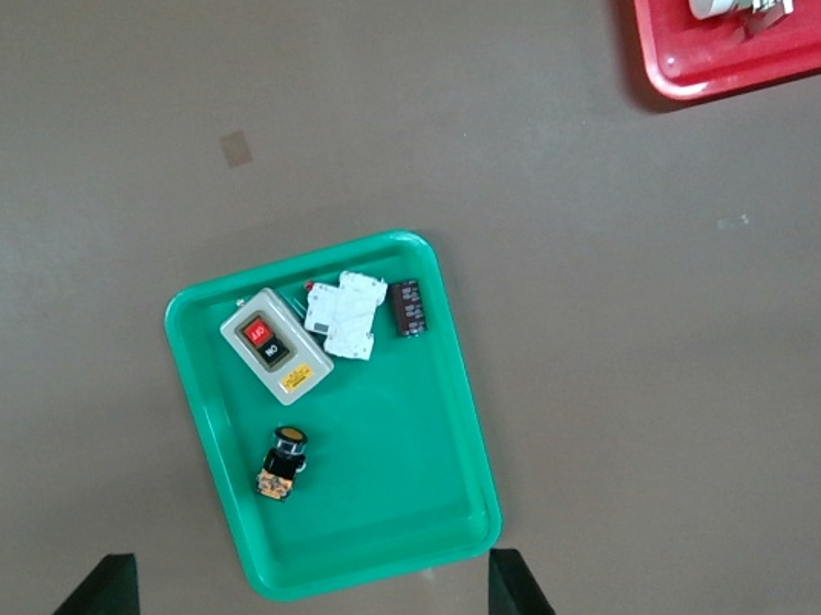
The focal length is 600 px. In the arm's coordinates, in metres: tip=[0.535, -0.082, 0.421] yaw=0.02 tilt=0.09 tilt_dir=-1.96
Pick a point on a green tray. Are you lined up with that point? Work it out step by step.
Green tray: pixel (449, 407)
Going straight down, the gripper lands at: (358, 333)
Offset right in the picture ≈ 0.087 m
Offset up in the picture ≈ -0.081 m
Picture right, in the arm's axes = (cos(yaw), sin(yaw)) = (cos(0.02), sin(0.02)) = (1.000, 0.020)
Picture up, in the arm's axes = (-sin(yaw), cos(yaw)) = (-0.020, 1.000)
Move = offset right * picture right + offset up * picture up = 0.087 * (1.000, 0.020) + (-0.081) * (-0.020, 1.000) = (0.089, -0.079) m
Goal = tip + move = (0.535, -0.082) + (0.089, -0.079) = (0.624, -0.161) m
Length of the move = sqrt(0.089^2 + (-0.079)^2) = 0.119 m
Lined up (within 0.02 m)? 0.119 >= 0.02, so no
